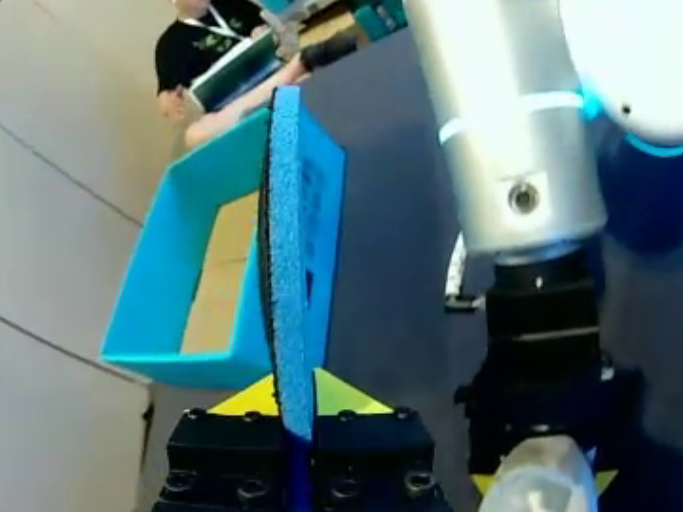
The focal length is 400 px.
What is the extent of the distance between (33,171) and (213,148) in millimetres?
1475

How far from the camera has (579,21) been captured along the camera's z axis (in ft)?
0.539

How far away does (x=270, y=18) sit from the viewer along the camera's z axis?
147.1cm

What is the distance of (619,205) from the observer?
0.335 meters

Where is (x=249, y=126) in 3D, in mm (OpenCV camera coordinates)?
(-140, -199, 583)

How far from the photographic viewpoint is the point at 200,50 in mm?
1419

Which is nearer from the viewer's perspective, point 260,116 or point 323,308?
point 323,308

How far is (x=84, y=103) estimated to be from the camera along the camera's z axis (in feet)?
5.680

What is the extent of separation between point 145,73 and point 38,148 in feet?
2.669

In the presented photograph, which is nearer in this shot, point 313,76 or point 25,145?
point 313,76

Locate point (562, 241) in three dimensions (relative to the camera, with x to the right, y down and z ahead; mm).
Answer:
(123, -5, 198)

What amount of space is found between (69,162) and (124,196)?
37.2cm

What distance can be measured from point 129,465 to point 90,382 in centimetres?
45.2

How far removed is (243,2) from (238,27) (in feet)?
0.448

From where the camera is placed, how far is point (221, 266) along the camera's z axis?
66.9 centimetres

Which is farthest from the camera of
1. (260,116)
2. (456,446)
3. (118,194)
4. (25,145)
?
(118,194)

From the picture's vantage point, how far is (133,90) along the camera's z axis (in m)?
1.999

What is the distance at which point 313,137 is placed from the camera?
0.554m

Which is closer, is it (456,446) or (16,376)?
(456,446)

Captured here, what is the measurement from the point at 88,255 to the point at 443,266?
5.897 feet

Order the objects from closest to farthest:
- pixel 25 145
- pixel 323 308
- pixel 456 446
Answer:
pixel 456 446 → pixel 323 308 → pixel 25 145

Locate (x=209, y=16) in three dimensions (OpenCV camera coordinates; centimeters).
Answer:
(-54.1, -100.7, 140.5)

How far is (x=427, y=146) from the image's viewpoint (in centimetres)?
53.0
